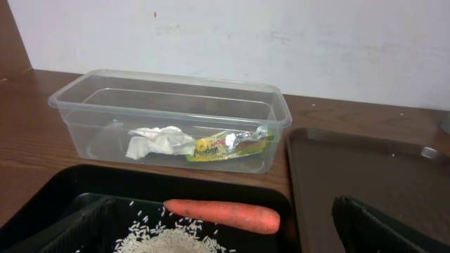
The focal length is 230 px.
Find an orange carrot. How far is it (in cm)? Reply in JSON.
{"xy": [223, 213], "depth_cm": 25.9}
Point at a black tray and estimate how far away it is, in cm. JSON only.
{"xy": [42, 193], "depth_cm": 23.8}
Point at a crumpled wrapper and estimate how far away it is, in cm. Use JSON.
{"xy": [228, 143], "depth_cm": 31.4}
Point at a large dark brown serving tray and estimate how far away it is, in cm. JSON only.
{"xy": [365, 176], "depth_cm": 36.8}
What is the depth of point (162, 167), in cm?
34.6
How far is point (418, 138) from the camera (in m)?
0.492
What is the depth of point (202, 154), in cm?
32.8
